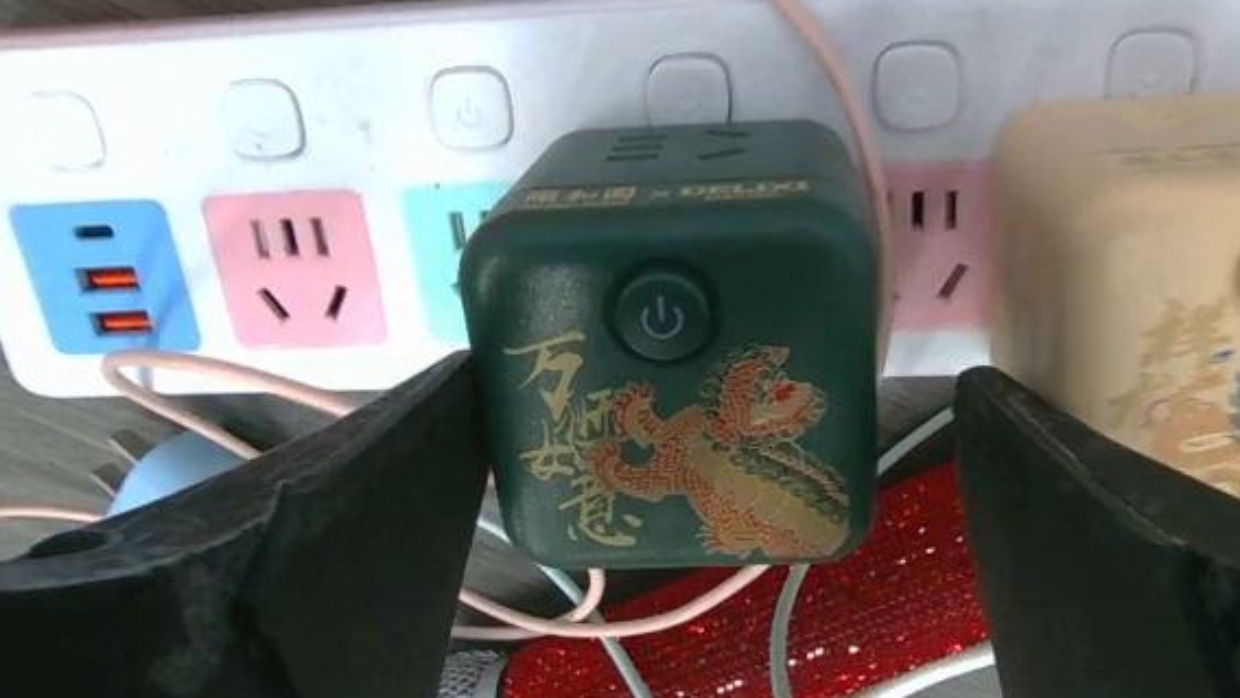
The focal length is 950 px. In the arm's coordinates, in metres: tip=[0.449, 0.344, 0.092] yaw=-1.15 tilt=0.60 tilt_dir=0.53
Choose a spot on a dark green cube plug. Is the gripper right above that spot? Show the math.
Dark green cube plug: pixel (670, 268)
Where the gripper would land: (722, 376)
Error right in the picture ≈ -0.005 m
Error up in the picture ≈ 0.023 m
Picture right, in the arm's axes = (cos(yaw), sin(yaw)) = (cos(-1.15), sin(-1.15)) = (0.408, -0.913)
Picture up, in the arm's axes = (-sin(yaw), cos(yaw)) = (0.913, 0.408)
Move = error right × picture right + error up × picture up = -0.005 × (0.408, -0.913) + 0.023 × (0.913, 0.408) = (0.019, 0.014) m
New position = tip + move = (0.449, 0.344) + (0.019, 0.014) = (0.468, 0.358) m
Length of the move = √(0.019² + 0.014²) = 0.024 m
Lined up (within 0.02 m)? 0.024 ≥ 0.02, so no
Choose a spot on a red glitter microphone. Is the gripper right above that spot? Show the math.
Red glitter microphone: pixel (888, 615)
Where the gripper would land: (722, 376)
Error right in the picture ≈ 0.033 m
Error up in the picture ≈ -0.074 m
Picture right, in the arm's axes = (cos(yaw), sin(yaw)) = (cos(-1.15), sin(-1.15)) = (0.408, -0.913)
Picture up, in the arm's axes = (-sin(yaw), cos(yaw)) = (0.913, 0.408)
Move = error right × picture right + error up × picture up = 0.033 × (0.408, -0.913) + (-0.074) × (0.913, 0.408) = (-0.054, -0.060) m
New position = tip + move = (0.449, 0.344) + (-0.054, -0.060) = (0.395, 0.284) m
Length of the move = √((-0.054)² + (-0.060)²) = 0.081 m
Lined up (within 0.02 m)? 0.081 ≥ 0.02, so no
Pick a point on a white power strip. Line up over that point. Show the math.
White power strip: pixel (366, 114)
Where the gripper would land: (722, 376)
Error right in the picture ≈ -0.073 m
Error up in the picture ≈ 0.035 m
Picture right, in the arm's axes = (cos(yaw), sin(yaw)) = (cos(-1.15), sin(-1.15)) = (0.408, -0.913)
Picture up, in the arm's axes = (-sin(yaw), cos(yaw)) = (0.913, 0.408)
Move = error right × picture right + error up × picture up = -0.073 × (0.408, -0.913) + 0.035 × (0.913, 0.408) = (0.002, 0.081) m
New position = tip + move = (0.449, 0.344) + (0.002, 0.081) = (0.451, 0.425) m
Length of the move = √(0.002² + 0.081²) = 0.081 m
Already lined up (within 0.02 m)? 0.081 ≥ 0.02, so no
